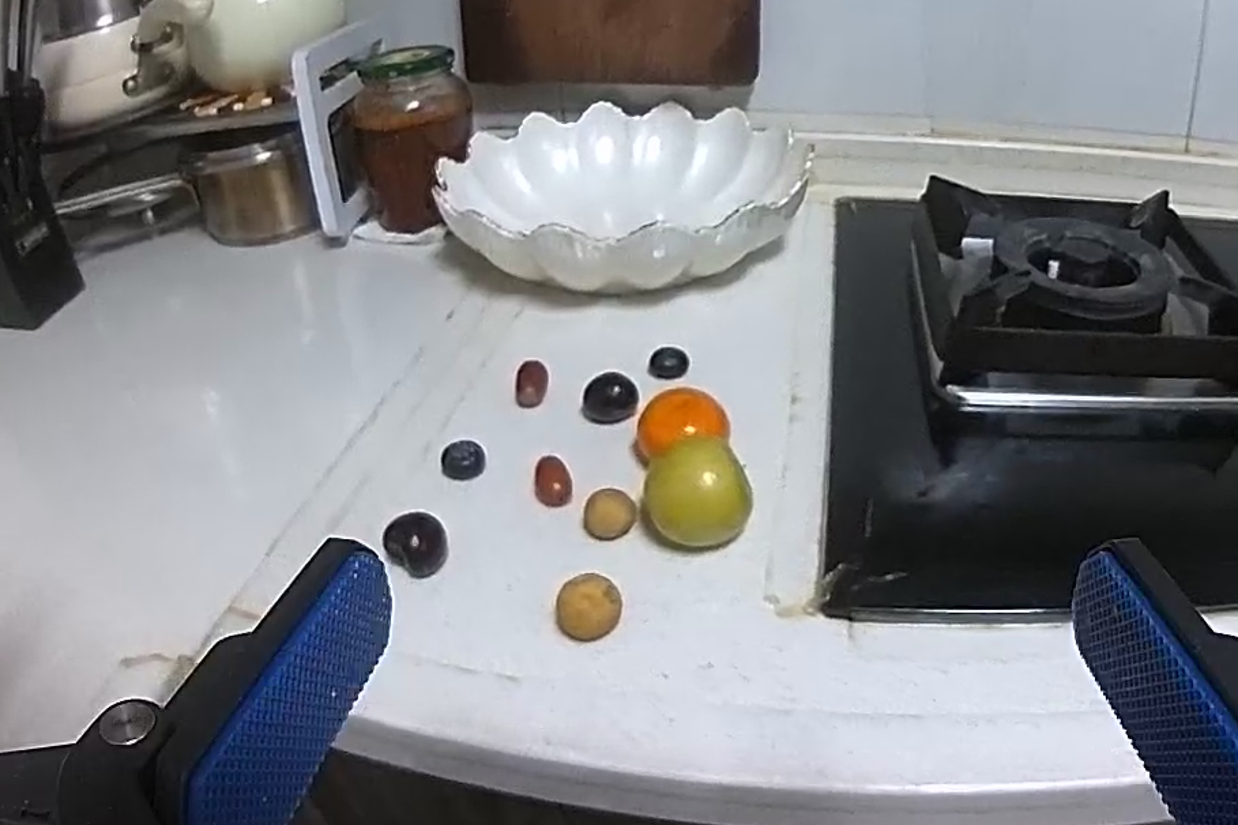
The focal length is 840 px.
> I want to know how far the black gas hob seen at (949,509) is from the white scalloped bowl seen at (609,202). A rough figure will do. Say it as you would aloud.
Seventeen inches.
> open gripper how much for the yellow-green round fruit seen at (692,490)? A rough figure will do. Say it as you would aloud.
Two inches.
> What's the range from the camera to the black gas hob seen at (949,509)? A rough figure will do. Say it as you would aloud.
Fourteen inches.
